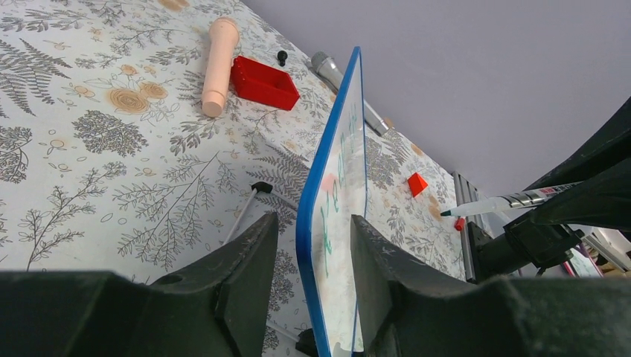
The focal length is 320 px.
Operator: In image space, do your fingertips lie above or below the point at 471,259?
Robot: above
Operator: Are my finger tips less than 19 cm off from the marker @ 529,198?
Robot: yes
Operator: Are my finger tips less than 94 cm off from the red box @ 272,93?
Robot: yes
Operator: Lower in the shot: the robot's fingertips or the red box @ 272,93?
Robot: the robot's fingertips
